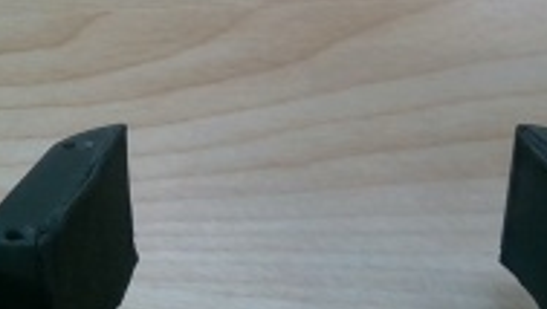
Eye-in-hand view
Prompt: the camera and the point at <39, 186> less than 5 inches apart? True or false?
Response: True

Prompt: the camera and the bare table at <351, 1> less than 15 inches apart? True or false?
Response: True

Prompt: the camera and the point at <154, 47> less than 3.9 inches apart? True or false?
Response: False

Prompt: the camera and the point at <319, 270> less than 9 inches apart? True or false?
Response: True

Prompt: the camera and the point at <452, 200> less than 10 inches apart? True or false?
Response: True

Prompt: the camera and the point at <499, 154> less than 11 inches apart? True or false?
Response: True

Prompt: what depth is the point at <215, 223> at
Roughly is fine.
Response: Approximately 6 inches.

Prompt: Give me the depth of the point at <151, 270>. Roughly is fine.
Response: 6 inches.

